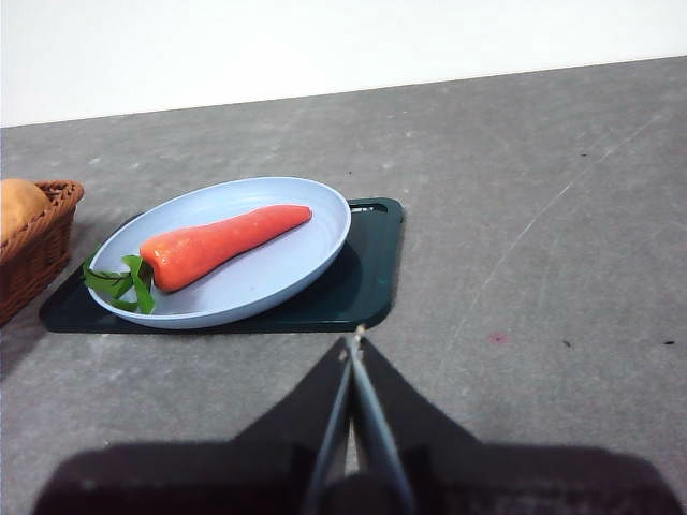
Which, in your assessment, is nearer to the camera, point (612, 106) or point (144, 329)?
point (144, 329)

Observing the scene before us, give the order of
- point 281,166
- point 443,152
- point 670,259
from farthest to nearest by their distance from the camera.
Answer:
1. point 281,166
2. point 443,152
3. point 670,259

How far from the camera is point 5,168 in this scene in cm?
68.3

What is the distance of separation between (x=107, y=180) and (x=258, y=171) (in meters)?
0.194

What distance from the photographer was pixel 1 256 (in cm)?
33.3

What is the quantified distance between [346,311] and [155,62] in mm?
640

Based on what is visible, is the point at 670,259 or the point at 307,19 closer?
the point at 670,259

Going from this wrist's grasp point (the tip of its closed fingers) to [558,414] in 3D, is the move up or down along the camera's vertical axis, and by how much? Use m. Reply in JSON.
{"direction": "down", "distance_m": 0.048}

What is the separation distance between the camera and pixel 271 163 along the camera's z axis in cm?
55.4

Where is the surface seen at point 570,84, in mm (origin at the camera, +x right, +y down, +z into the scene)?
(275, -217, 612)

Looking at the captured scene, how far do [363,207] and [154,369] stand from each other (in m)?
0.215

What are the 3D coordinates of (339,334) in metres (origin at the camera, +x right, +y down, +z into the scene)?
(-0.008, 0.050, 0.308)

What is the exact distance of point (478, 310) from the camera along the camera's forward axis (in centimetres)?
30.5

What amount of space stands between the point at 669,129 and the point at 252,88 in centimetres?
56.6

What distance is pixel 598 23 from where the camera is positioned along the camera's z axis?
0.638 m

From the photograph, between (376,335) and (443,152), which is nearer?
(376,335)

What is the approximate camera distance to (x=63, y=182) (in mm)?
423

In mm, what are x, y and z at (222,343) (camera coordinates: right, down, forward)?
(-85, 58, 317)

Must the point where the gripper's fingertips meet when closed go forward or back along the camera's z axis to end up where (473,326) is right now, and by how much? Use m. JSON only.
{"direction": "forward", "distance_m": 0.171}

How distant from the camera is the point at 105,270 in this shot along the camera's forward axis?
0.363 meters

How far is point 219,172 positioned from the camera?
0.556 metres

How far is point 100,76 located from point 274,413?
34.15 inches

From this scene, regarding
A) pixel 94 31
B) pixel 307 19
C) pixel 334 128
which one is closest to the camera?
pixel 334 128

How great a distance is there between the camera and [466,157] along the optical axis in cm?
48.8

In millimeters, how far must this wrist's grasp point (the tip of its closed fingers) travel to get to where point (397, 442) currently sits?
45

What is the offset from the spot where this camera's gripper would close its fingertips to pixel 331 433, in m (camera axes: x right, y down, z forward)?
(-0.005, 0.003, -0.035)

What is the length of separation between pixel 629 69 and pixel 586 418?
22.04 inches
